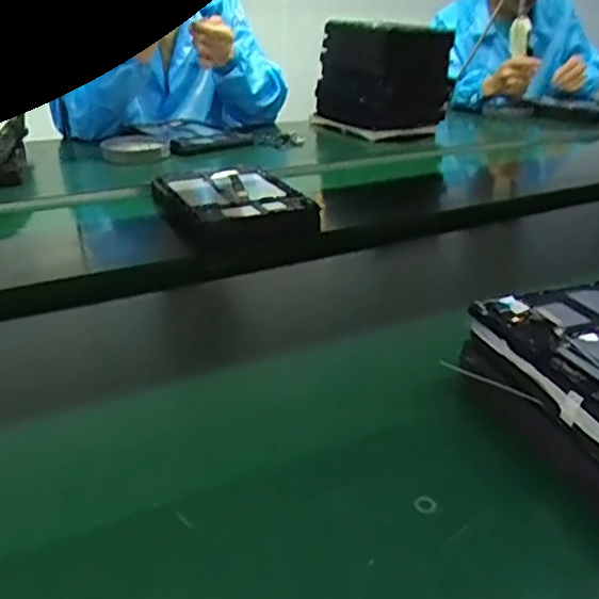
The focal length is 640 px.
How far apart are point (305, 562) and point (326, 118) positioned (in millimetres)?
1061

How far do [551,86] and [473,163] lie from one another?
0.283 metres

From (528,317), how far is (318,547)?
7.90 inches

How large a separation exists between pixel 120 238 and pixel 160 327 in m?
0.189

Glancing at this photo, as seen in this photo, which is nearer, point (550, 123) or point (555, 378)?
point (555, 378)

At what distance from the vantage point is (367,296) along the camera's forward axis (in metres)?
1.348

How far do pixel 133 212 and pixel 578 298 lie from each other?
0.930 m

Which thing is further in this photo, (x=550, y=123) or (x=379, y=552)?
(x=550, y=123)

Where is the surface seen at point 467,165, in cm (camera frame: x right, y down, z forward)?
(38.0, -30.2, 144.0)

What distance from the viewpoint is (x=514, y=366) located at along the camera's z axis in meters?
0.388

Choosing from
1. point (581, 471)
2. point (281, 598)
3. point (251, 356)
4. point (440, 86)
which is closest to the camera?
point (281, 598)

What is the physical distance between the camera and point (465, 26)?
4.839 feet

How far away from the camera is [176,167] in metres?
1.069

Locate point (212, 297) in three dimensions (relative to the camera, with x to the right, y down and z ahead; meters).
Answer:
(-0.173, -0.003, 1.265)

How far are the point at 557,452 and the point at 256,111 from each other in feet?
3.470

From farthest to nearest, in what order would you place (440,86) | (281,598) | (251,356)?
(251,356)
(440,86)
(281,598)

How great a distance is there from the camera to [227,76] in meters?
1.193

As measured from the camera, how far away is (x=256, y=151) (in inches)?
44.09

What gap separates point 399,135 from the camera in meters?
1.127

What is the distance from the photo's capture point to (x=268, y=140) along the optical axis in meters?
1.161

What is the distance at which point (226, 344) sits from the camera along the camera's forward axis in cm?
130.7

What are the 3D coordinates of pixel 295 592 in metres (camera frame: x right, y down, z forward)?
(-0.002, 0.134, 0.292)

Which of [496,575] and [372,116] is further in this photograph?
[372,116]
